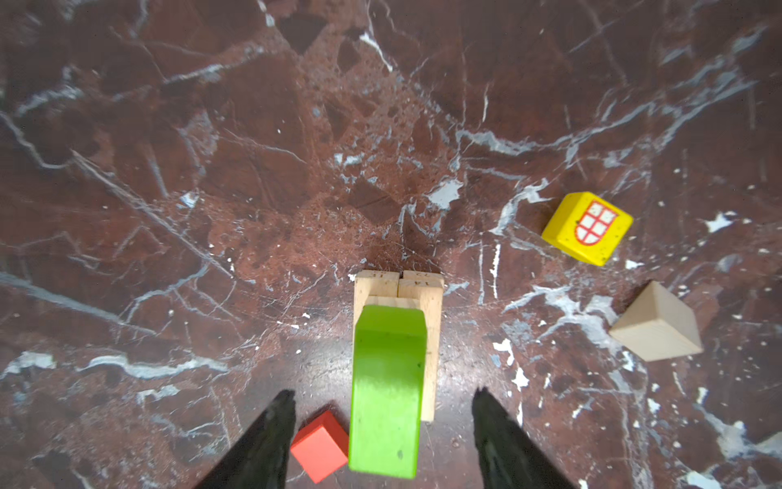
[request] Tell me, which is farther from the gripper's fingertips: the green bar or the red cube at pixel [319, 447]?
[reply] the red cube
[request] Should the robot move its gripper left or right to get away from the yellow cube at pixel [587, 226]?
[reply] left
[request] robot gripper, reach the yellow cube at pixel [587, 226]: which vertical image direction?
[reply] up
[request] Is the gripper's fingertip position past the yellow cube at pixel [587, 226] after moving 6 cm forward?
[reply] no
